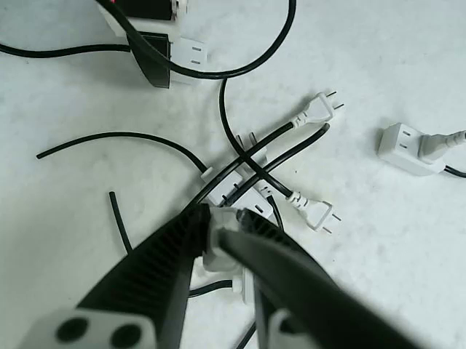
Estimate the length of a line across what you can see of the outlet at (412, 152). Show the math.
Real size ≈ 3.3 cm
Opposite edges: (404, 169), (422, 133)
Size in pixels = √((422 − 404)² + (169 − 133)²) = 40 px
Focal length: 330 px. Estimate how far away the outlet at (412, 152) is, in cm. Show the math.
Depth = focal length × real size / size in pixels = 330 × 3.3 / 40 = 27.2 cm
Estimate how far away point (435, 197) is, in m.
0.283
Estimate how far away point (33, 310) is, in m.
0.211
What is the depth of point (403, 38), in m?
0.311
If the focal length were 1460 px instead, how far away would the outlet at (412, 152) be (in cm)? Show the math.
Depth = focal length × real size / size in pixels = 1460 × 3.3 / 40 = 120.5 cm
